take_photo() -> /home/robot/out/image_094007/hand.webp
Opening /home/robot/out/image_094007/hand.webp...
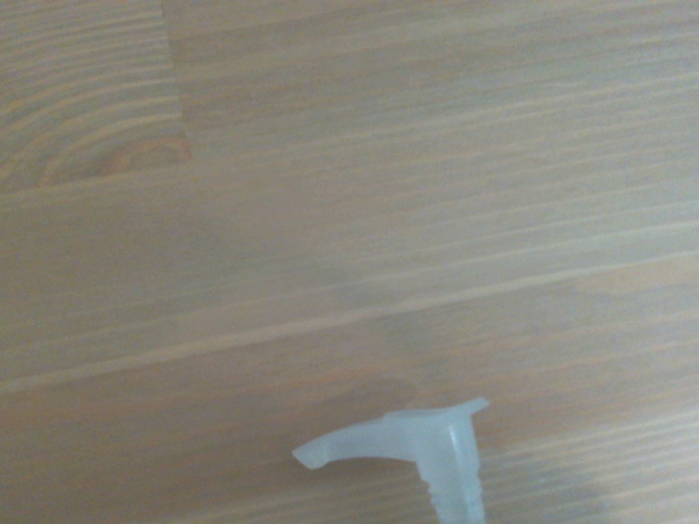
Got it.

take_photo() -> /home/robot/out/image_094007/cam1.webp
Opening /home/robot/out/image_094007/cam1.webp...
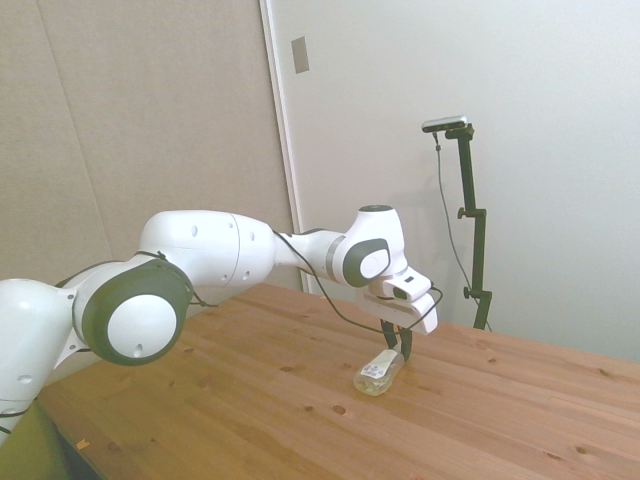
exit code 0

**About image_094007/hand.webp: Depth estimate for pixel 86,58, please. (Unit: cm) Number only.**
16.6

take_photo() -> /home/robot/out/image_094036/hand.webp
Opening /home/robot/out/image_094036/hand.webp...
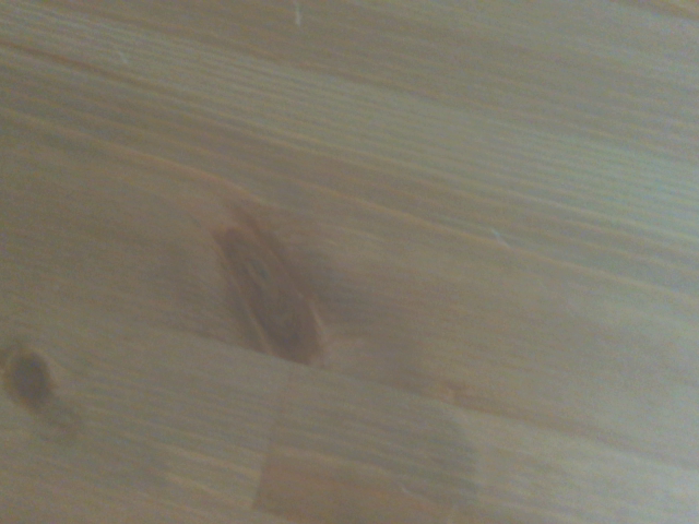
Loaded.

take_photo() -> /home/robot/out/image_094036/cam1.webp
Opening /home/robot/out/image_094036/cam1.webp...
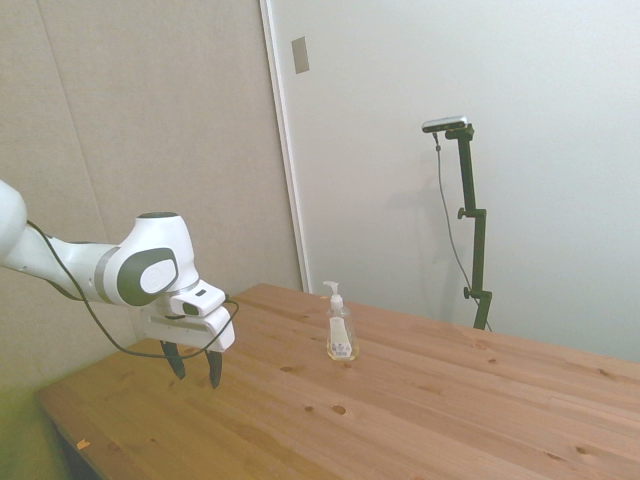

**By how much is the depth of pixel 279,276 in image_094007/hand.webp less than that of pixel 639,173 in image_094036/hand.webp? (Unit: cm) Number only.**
4.6

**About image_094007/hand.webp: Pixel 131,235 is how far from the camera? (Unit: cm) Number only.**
15.8

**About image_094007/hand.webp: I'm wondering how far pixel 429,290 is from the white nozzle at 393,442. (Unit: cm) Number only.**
3.6

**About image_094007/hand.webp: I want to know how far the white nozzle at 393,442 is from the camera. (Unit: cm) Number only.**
14.9

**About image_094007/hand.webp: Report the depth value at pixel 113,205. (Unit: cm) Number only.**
15.9

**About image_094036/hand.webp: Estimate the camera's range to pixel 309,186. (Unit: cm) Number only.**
20.0

